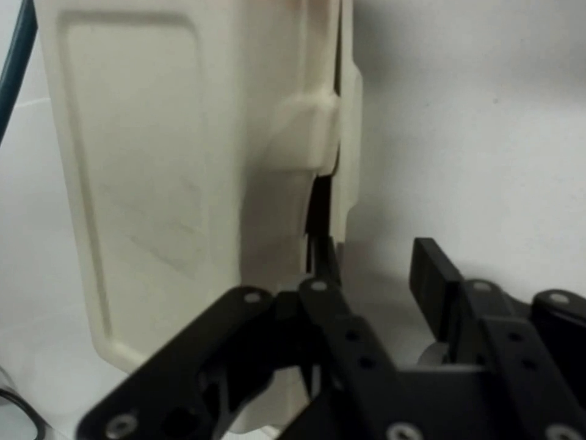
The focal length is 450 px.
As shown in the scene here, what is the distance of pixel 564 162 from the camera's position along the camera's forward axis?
0.163 m

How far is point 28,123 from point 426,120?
32.8cm

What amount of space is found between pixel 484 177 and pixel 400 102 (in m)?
0.046

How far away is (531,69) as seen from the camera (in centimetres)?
15.9

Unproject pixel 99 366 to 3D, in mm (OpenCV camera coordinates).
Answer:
(-189, 142, 434)

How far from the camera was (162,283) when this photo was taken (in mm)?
175

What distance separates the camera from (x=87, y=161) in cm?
17.8

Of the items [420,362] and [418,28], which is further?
[420,362]

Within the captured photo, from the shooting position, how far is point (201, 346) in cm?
10.0

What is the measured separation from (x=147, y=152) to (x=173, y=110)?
2.1 cm

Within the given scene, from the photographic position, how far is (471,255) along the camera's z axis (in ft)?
0.633

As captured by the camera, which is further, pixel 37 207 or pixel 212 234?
pixel 37 207

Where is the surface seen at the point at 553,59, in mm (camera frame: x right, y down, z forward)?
(90, -55, 155)

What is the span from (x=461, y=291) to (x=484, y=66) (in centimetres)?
9.1

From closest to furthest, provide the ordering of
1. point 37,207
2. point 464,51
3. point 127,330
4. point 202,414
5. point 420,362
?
point 202,414 < point 464,51 < point 127,330 < point 420,362 < point 37,207

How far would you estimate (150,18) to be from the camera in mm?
139

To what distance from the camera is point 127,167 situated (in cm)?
16.7

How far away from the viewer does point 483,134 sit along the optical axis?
0.574ft

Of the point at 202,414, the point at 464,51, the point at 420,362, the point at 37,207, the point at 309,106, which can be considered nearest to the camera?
the point at 202,414

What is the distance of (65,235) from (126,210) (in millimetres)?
257

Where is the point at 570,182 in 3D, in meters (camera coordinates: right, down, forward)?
(0.101, -0.014, 0.164)

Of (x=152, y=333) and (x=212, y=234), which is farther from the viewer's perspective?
(x=152, y=333)

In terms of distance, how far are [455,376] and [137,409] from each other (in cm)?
6.4
